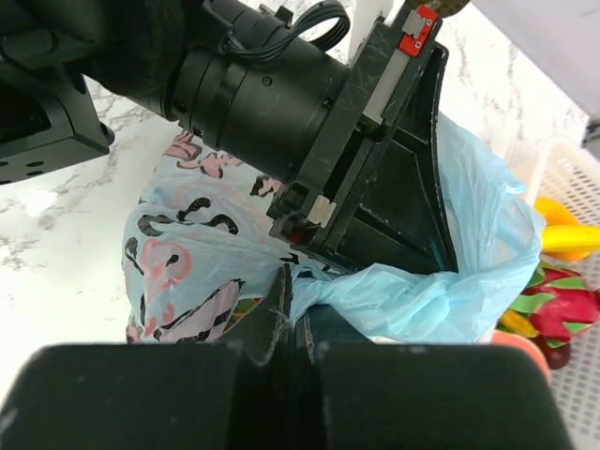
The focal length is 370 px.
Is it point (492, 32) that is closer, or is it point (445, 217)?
point (445, 217)

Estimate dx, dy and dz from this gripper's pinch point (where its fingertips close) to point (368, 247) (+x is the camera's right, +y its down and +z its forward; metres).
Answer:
(0.031, -0.012, 0.004)

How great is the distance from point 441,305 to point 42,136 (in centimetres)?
16.2

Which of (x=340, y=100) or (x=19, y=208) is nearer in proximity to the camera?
(x=340, y=100)

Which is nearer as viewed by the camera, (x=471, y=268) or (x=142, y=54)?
(x=142, y=54)

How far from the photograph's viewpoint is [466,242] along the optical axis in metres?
0.155

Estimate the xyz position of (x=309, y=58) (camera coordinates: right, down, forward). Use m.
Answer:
(0.004, -0.064, 0.139)

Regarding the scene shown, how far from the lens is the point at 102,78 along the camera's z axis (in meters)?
0.140

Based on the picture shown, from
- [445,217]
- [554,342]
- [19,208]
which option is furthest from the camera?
[554,342]

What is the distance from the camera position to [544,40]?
556 mm

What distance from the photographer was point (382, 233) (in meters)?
0.155

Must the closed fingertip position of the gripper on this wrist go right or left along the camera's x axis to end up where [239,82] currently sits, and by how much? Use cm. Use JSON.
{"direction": "left", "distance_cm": 2.0}

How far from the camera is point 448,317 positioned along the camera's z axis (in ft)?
0.466

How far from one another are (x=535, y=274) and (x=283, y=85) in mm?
407

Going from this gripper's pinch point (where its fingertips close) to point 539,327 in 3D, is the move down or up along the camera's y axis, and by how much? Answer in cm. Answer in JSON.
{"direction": "down", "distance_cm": 10.5}

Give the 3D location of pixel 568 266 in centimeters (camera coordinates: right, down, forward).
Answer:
(40.8, 6.2, 54.7)

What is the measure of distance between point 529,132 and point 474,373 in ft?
2.116

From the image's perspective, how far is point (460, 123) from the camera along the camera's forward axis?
50.6 centimetres

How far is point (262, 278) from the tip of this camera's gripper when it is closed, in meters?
0.017

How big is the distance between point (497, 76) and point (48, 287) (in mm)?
624

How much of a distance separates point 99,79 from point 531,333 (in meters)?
0.486

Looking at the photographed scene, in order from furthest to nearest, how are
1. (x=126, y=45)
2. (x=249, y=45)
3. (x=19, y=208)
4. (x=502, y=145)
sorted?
1. (x=502, y=145)
2. (x=19, y=208)
3. (x=249, y=45)
4. (x=126, y=45)

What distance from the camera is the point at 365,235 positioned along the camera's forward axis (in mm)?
153

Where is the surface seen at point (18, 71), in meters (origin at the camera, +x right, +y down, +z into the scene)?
(-0.084, -0.046, 0.109)

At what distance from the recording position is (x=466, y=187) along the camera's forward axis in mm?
159

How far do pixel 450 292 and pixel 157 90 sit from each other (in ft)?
0.453

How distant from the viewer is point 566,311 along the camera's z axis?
0.427m
